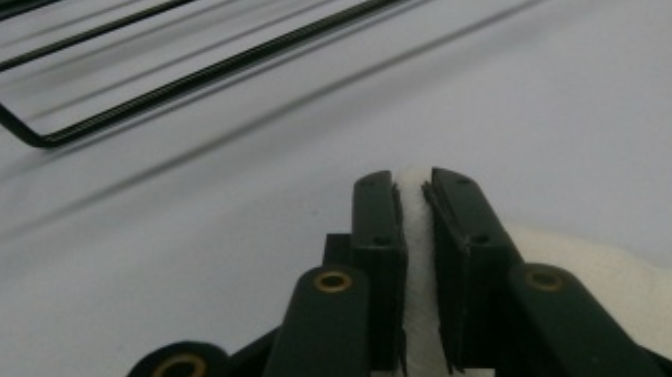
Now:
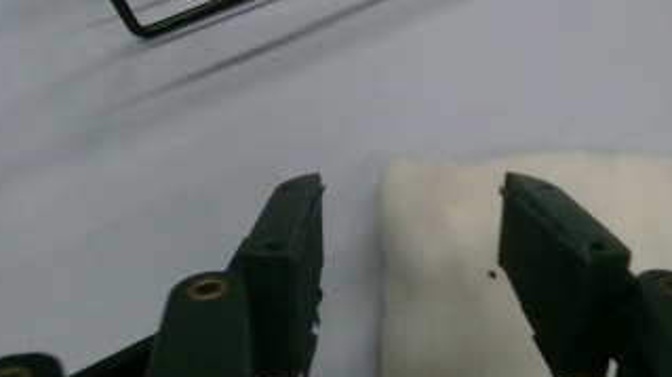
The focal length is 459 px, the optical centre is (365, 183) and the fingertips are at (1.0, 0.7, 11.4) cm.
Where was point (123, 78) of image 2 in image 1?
[15, 201]
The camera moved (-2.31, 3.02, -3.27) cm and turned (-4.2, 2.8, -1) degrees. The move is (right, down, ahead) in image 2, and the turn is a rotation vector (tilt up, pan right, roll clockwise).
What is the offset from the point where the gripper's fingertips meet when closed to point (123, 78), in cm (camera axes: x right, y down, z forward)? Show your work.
In image 1: (15, 201)
Lens distortion: small
Corrected for the turn = (15, 201) rotated by (4.2, -2.8, 1) degrees = (-22, 161)
Parallax in x = -22 - 123 = -145 px
Pixels from centre = -22 - 365 = -387 px
Depth = (focal length · move right - pixels from centre · move ahead) / parallax = (459 · (-2.31) - (-387) · (-3.27)) / (-145) = (-1060.29 - 1265.49) / (-145) = -2325.78 / (-145) = 16.0 cm
Right of the camera = (x - centre x) · depth / focal length = (123 - 365) · 16.0 / 459 = -8.4 cm
Down from the camera = (y - centre y) · depth / focal length = (78 - 183) · 16.0 / 459 = -3.7 cm
Offset = (right, down, depth) - fingertips = (-8.4, -3.7, 16.0) - (1.0, 0.7, 11.4) = (-9.4, -4.4, 4.6) cm
Between the fingers? no
